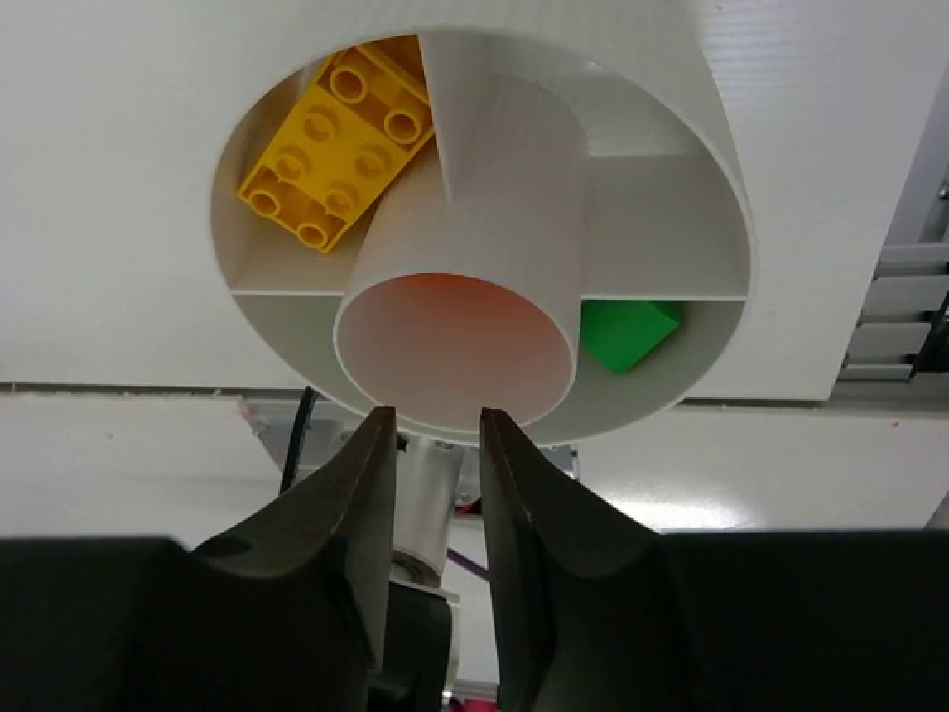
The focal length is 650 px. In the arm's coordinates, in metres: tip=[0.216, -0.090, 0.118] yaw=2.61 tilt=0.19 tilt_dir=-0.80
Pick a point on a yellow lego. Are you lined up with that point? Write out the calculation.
Yellow lego: at (358, 123)
Going straight down, the gripper lands at: (507, 119)
Error right in the picture ~ -0.032 m
Error up in the picture ~ 0.038 m
Picture right, in the arm's axes = (cos(yaw), sin(yaw)) = (cos(2.61), sin(2.61)) = (-0.862, 0.507)
Picture up, in the arm's axes = (-sin(yaw), cos(yaw)) = (-0.507, -0.862)
Move = error right * picture right + error up * picture up = -0.032 * (-0.862, 0.507) + 0.038 * (-0.507, -0.862) = (0.008, -0.049) m
New position = tip + move = (0.216, -0.090) + (0.008, -0.049) = (0.224, -0.139) m
Distance to move = sqrt(0.008**2 + (-0.049)**2) = 0.050 m
Lined up (within 0.02 m)? 0.050 >= 0.02, so no
